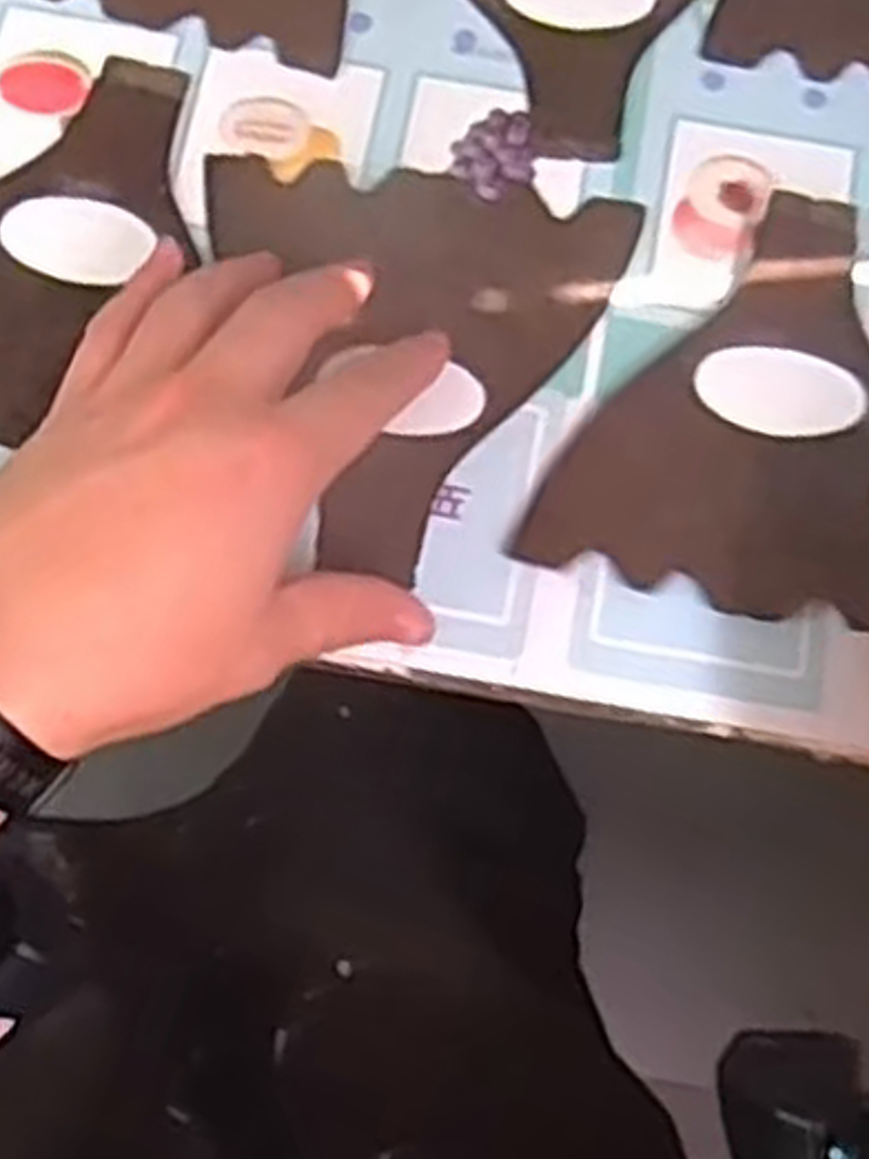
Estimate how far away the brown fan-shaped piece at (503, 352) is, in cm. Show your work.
Endpoints: (205, 219), (643, 219)
True size ≈ 13.3 cm
Size in the image = 643 - 205 = 438 px
Focal length ≈ 1480 px
Distance = focal length * true size / size in the image = 1480 * 13.3 / 438 = 44.9 cm
